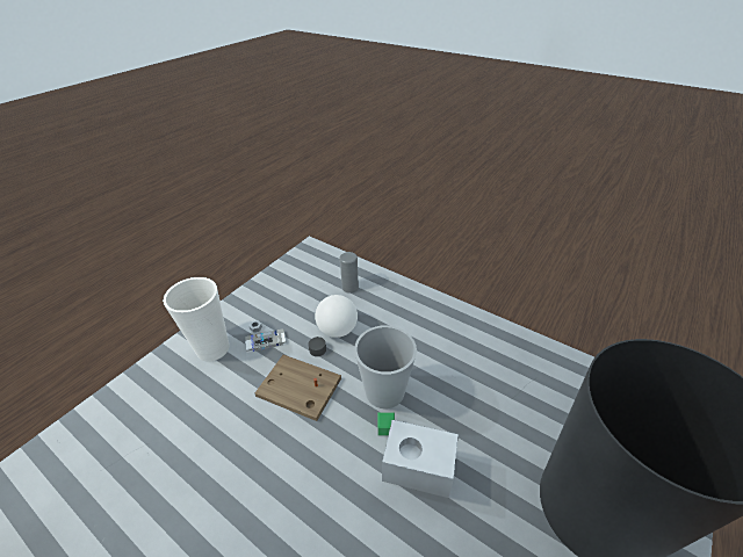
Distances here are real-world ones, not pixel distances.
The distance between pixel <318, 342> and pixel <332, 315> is 5 cm.
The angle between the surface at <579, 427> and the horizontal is 87°.
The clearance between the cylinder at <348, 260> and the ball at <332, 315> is 5 cm.
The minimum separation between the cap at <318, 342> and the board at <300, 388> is 2 cm.
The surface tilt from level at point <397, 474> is 90°.
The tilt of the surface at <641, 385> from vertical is 3°.
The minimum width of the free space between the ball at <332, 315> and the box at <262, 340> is 5 cm.
